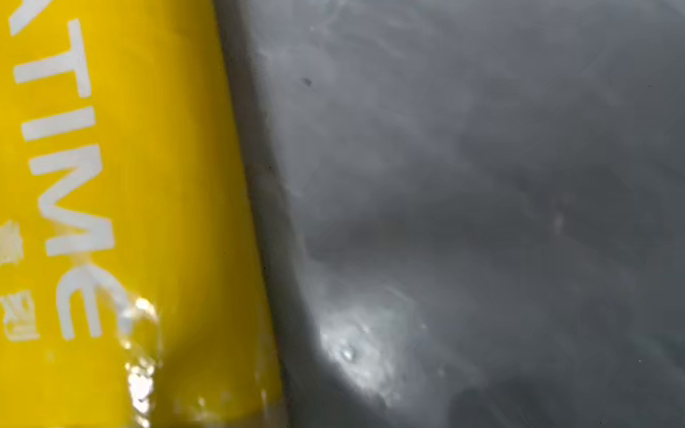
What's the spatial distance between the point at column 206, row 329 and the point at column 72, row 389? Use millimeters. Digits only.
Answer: 28
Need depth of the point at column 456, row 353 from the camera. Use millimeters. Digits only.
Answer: 107
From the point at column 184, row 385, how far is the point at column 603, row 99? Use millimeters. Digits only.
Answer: 78
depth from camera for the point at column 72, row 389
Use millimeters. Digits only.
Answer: 105
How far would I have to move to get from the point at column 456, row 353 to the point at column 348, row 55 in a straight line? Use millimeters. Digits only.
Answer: 50
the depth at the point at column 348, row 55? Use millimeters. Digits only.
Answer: 105
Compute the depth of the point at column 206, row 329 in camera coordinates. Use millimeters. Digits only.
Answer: 102
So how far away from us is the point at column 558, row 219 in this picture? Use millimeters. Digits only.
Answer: 98
